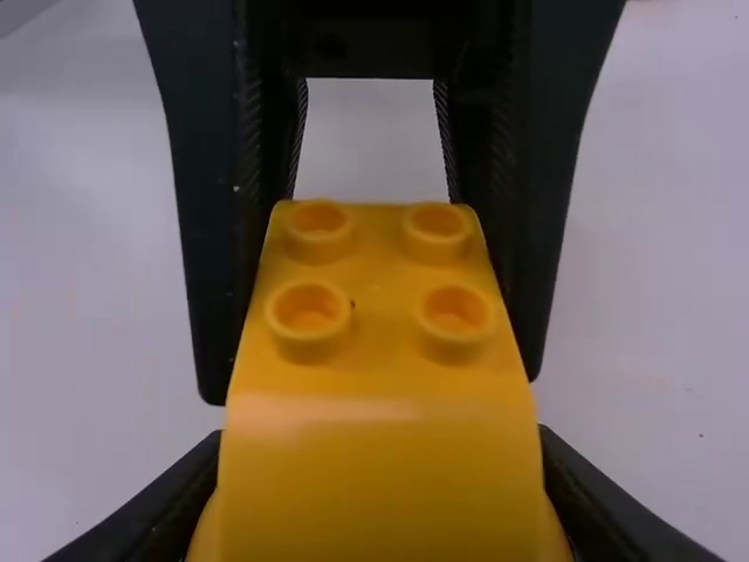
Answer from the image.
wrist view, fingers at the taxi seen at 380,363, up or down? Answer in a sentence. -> Per the wrist feed, pointing the jaws at the taxi seen at 380,363 needs a move up.
